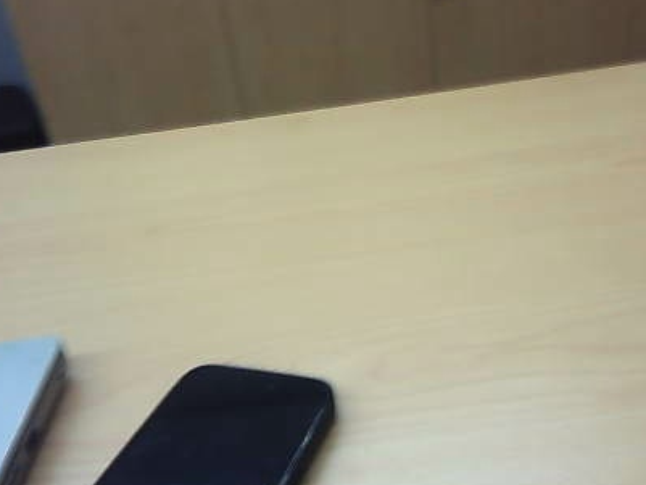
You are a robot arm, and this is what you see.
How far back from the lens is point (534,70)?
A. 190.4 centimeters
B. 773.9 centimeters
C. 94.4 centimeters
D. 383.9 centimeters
A
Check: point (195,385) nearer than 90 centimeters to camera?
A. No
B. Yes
B
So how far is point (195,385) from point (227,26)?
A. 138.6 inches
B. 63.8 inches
B
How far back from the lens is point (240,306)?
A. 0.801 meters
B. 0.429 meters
B
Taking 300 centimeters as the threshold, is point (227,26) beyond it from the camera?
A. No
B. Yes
A
